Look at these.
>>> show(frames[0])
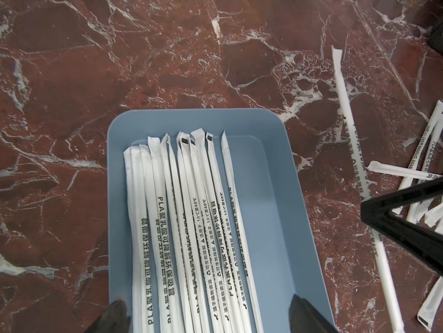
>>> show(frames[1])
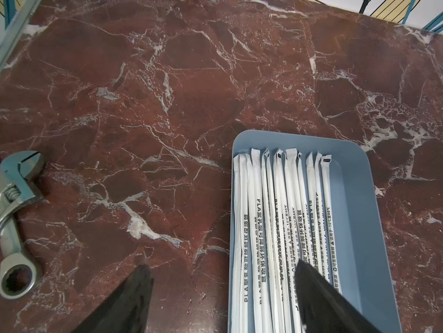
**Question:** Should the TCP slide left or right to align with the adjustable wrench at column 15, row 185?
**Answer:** Pretty sure it's left.

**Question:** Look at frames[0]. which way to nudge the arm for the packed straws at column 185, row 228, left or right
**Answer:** It's left for the packed straws at column 185, row 228.

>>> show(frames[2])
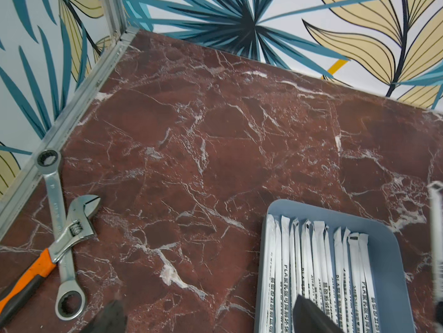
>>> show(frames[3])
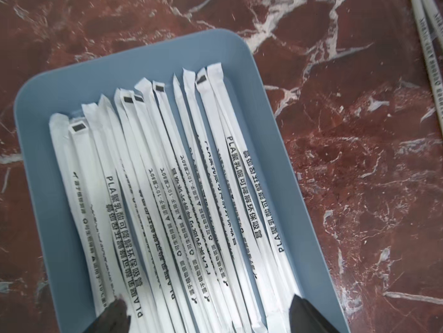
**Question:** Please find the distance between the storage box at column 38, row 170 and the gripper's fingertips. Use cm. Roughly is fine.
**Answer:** The fingertips are 15 cm from the storage box at column 38, row 170.

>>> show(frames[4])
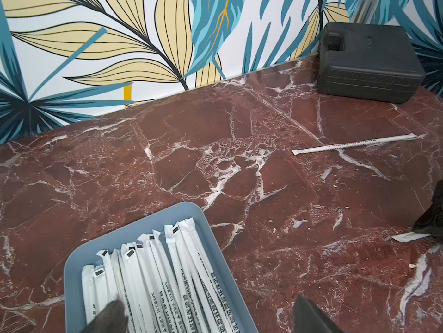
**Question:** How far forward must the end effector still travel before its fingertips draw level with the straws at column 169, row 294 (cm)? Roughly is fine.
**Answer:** 12 cm more.

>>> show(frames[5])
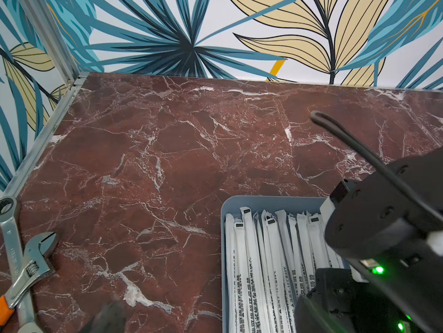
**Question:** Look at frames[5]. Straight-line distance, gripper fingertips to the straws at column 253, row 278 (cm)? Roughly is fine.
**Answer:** I'd put it at 20 cm.

